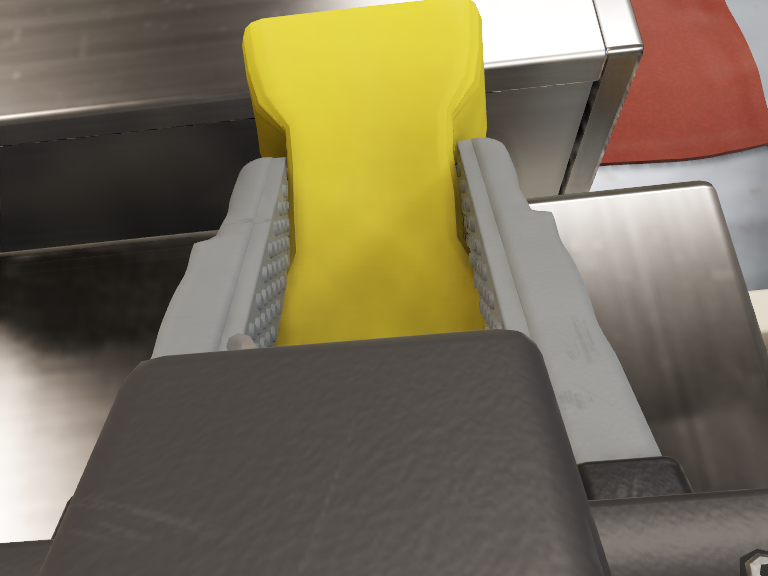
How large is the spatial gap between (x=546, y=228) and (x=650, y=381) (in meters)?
0.086

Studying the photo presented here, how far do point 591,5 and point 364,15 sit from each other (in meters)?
0.146

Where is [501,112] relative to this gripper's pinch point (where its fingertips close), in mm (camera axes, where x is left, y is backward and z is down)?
(-53, -135, -50)

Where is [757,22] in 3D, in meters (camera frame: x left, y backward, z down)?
(-0.320, -0.594, -0.228)

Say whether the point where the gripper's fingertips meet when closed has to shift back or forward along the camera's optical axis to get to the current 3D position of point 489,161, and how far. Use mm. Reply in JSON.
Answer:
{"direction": "back", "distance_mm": 19}

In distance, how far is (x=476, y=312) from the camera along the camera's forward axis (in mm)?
144

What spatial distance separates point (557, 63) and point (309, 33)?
5.34 inches

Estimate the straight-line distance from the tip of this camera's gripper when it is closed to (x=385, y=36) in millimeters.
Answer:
36

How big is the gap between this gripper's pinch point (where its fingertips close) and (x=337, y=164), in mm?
12

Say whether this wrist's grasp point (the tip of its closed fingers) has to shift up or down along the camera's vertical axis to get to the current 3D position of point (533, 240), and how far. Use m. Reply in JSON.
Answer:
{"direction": "down", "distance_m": 0.018}

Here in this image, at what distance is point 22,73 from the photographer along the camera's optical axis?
0.940 feet

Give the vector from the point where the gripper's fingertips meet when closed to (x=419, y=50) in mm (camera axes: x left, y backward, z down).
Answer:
(-11, -1, -31)

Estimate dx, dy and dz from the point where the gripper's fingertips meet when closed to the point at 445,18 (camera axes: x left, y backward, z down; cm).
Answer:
(-1.7, -0.3, -4.0)

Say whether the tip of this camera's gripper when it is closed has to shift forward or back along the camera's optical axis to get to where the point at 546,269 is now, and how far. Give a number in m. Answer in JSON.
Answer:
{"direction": "back", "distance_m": 0.054}

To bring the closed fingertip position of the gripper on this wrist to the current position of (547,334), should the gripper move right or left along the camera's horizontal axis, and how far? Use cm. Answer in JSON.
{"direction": "right", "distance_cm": 2.6}

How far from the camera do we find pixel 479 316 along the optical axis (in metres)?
0.144

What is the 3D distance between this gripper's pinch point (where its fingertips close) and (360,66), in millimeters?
28

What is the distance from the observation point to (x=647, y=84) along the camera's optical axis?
0.572 metres

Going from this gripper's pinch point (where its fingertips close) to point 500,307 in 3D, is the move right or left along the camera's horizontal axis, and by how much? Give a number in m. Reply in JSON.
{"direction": "right", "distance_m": 0.020}

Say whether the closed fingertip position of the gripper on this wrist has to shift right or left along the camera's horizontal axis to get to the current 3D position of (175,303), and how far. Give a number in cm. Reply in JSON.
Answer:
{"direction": "left", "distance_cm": 3.2}
